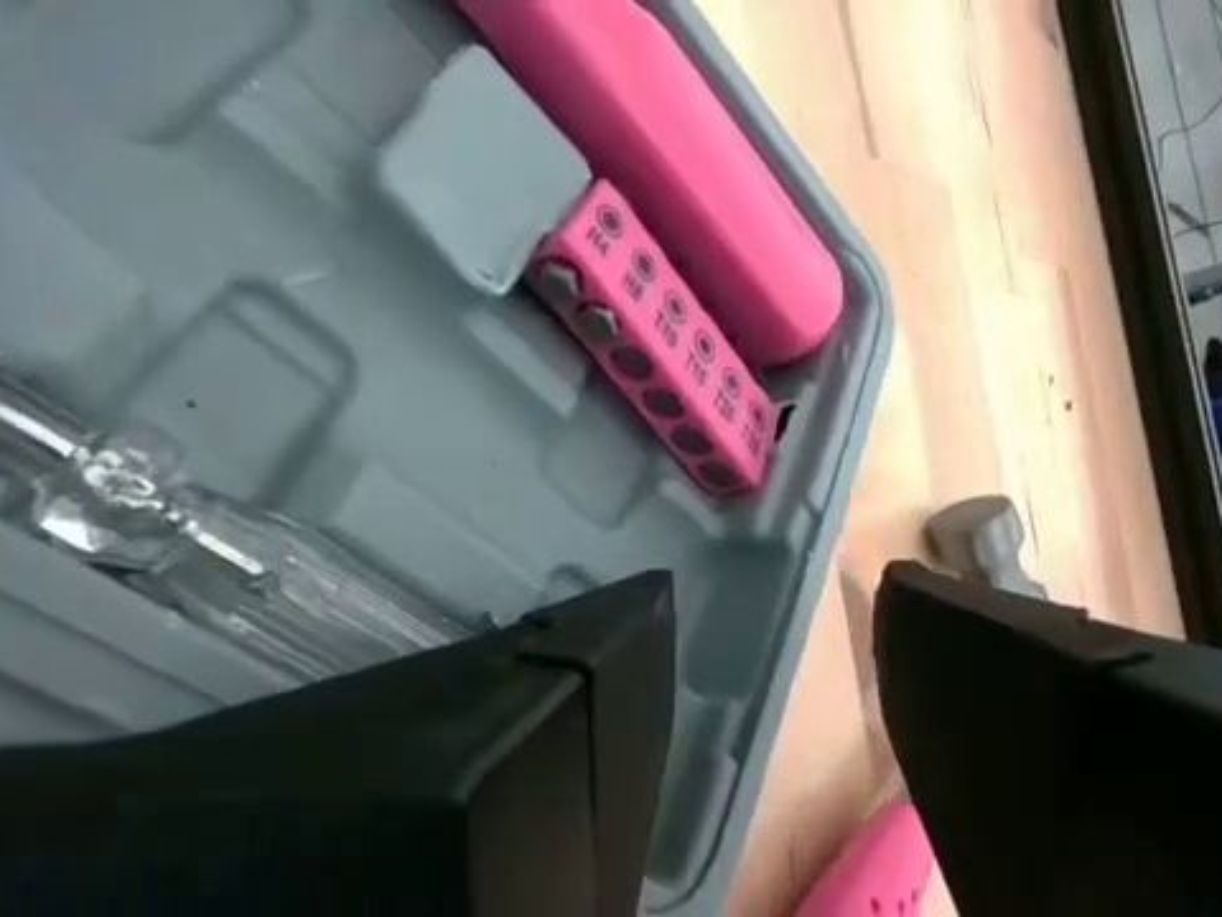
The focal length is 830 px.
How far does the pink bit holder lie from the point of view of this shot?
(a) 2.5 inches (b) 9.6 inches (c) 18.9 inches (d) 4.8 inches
(d) 4.8 inches
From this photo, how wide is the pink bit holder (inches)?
0.7 inches
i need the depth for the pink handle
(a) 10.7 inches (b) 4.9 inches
(b) 4.9 inches
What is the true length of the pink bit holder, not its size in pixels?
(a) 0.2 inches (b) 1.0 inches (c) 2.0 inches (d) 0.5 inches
(c) 2.0 inches
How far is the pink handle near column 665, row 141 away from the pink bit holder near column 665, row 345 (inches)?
1.2 inches
